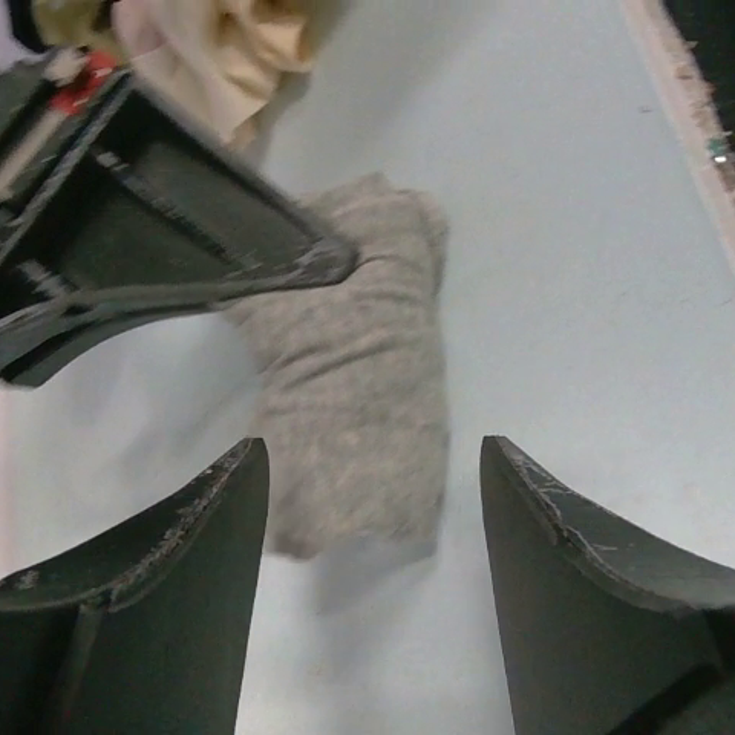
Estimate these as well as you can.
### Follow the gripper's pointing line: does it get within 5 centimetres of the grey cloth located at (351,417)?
yep

